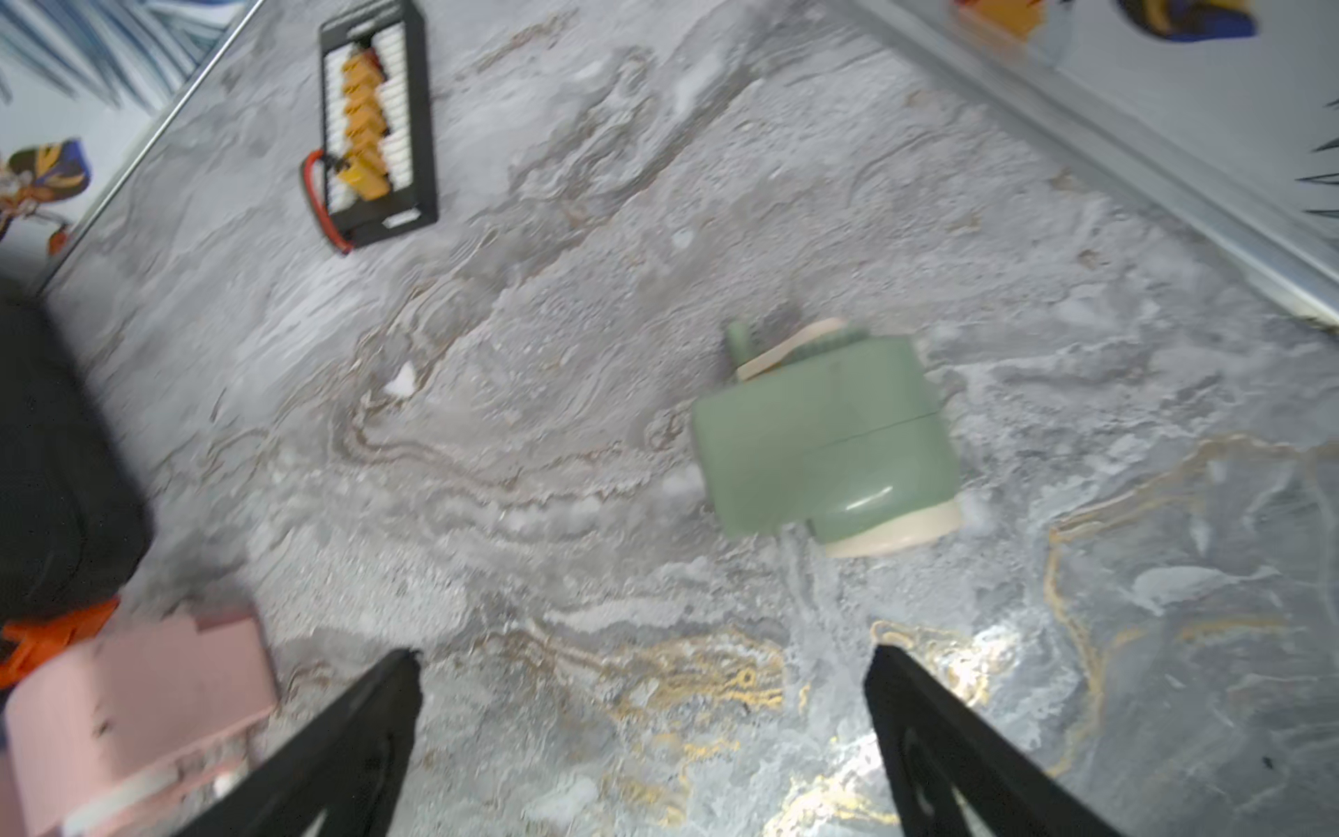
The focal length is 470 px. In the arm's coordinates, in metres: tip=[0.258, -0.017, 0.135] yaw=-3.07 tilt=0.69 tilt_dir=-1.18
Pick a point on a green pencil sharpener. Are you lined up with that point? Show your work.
Green pencil sharpener: pixel (819, 442)
Where the gripper would land if it went straight down: (721, 582)
Error right in the image ≈ 0.041 m
Error up in the image ≈ 0.052 m
Image right, in the arm's axes = (cos(yaw), sin(yaw)) = (cos(-3.07), sin(-3.07)) = (-0.997, -0.072)
Image up, in the arm's axes = (-sin(yaw), cos(yaw)) = (0.072, -0.997)
Move = error right × image right + error up × image up = 0.041 × (-0.997, -0.072) + 0.052 × (0.072, -0.997) = (-0.037, -0.055) m
New position = tip + move = (0.258, -0.017) + (-0.037, -0.055) = (0.221, -0.072) m
Distance to move = √((-0.037)² + (-0.055)²) = 0.066 m
Lined up (within 0.02 m)? 0.066 ≥ 0.02, so no
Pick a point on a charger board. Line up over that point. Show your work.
Charger board: pixel (376, 123)
Where the gripper would land if it went straight down: (721, 582)
Error right in the image ≈ -0.198 m
Error up in the image ≈ 0.242 m
Image right, in the arm's axes = (cos(yaw), sin(yaw)) = (cos(-3.07), sin(-3.07)) = (-0.997, -0.072)
Image up, in the arm's axes = (-sin(yaw), cos(yaw)) = (0.072, -0.997)
Move = error right × image right + error up × image up = -0.198 × (-0.997, -0.072) + 0.242 × (0.072, -0.997) = (0.215, -0.227) m
New position = tip + move = (0.258, -0.017) + (0.215, -0.227) = (0.473, -0.244) m
Distance to move = √(0.215² + (-0.227)²) = 0.313 m
Lined up before moving (within 0.02 m)? 0.313 ≥ 0.02, so no
